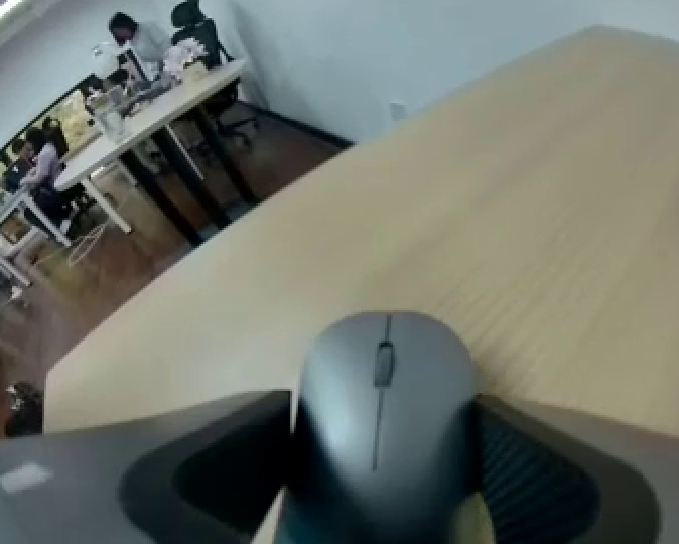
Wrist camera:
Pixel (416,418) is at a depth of 7.8 centimeters.
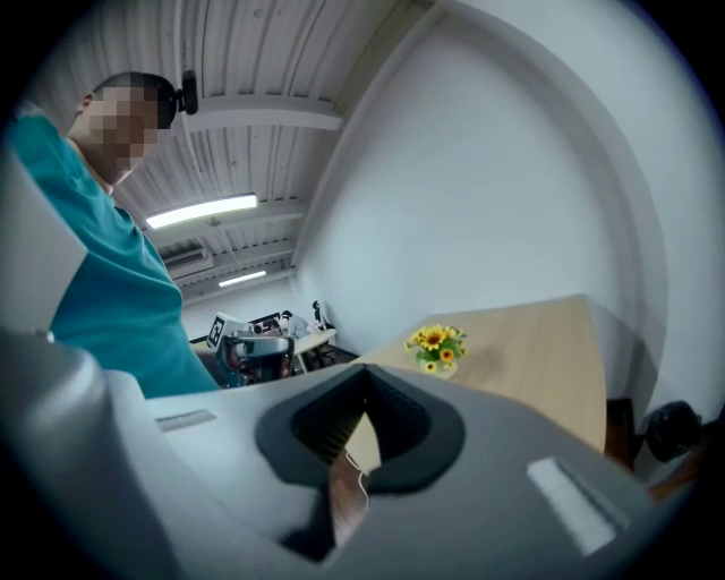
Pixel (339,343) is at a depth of 351.4 centimeters.
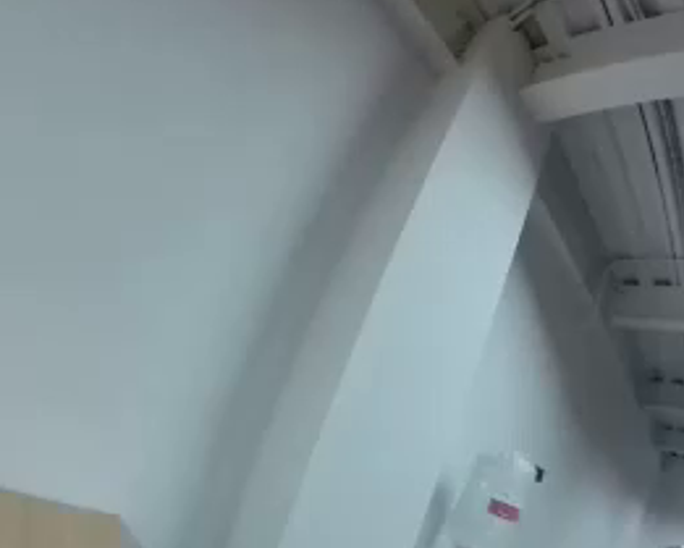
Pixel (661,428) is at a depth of 380.5 centimeters.
